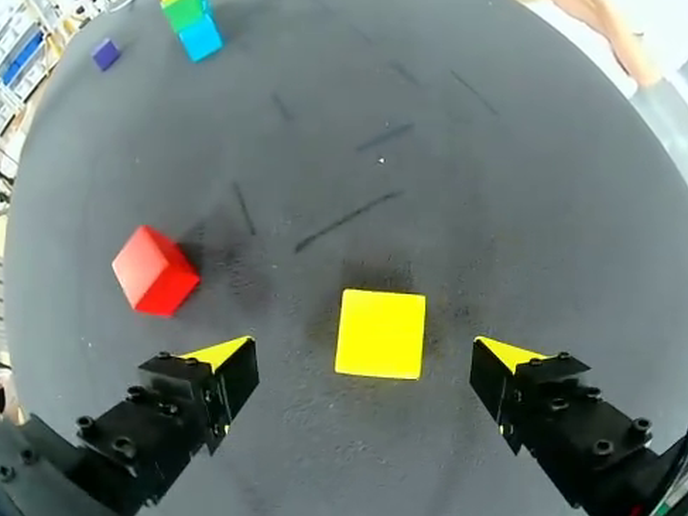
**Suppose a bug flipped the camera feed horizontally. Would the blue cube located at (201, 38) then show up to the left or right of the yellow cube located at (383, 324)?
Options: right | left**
right

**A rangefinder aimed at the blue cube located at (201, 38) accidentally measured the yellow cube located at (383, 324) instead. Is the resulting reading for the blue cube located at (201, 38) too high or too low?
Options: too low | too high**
too low

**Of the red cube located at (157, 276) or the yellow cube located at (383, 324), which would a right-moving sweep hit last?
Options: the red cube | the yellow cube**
the yellow cube

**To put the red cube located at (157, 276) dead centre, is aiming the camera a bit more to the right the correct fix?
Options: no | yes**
no

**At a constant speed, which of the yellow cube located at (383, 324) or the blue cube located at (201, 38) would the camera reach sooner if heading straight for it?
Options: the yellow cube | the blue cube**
the yellow cube

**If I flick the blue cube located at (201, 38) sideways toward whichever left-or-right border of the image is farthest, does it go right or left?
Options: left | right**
right

